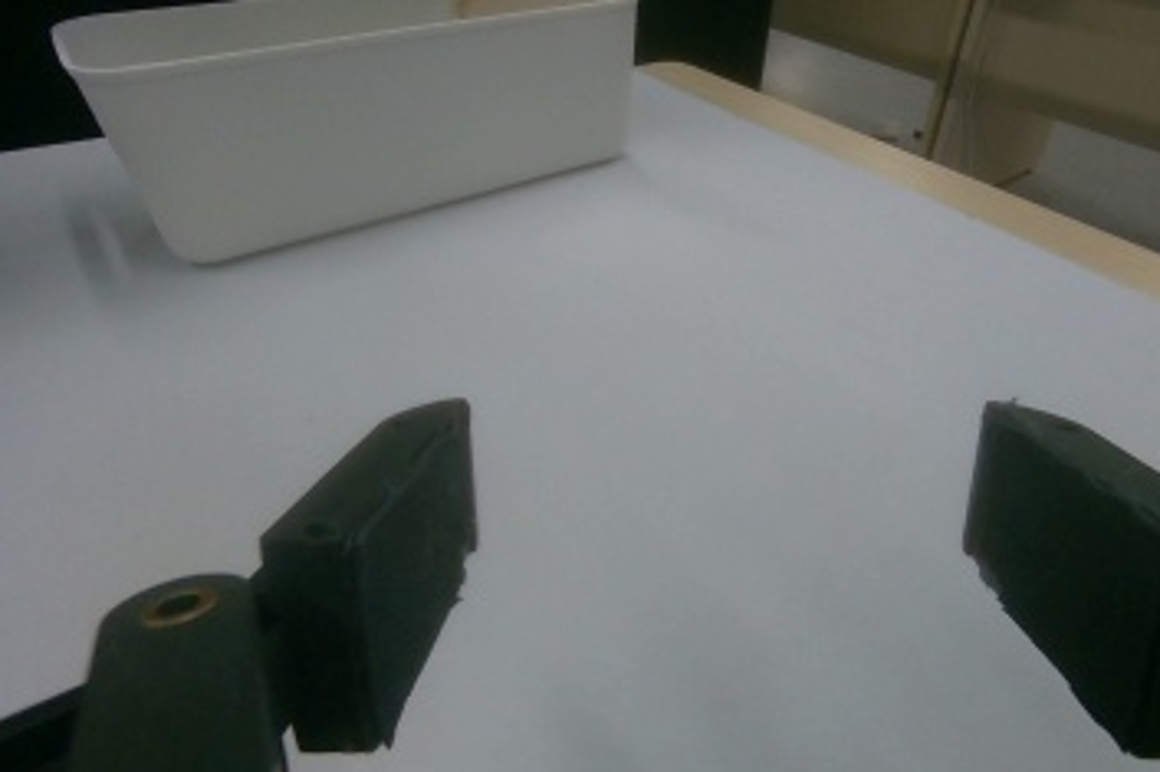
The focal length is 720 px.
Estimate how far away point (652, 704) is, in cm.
19.0
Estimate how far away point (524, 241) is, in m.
0.372
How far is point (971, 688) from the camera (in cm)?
19.6
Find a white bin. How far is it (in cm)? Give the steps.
Location: (307, 116)
Endpoints: (112, 142), (626, 95)
Size in the image = sqrt((626 - 112)^2 + (142 - 95)^2) = 516 px
Physical size ≈ 25.3 cm
Depth = focal length * physical size / size in the image = 720 * 25.3 / 516 = 35.3 cm
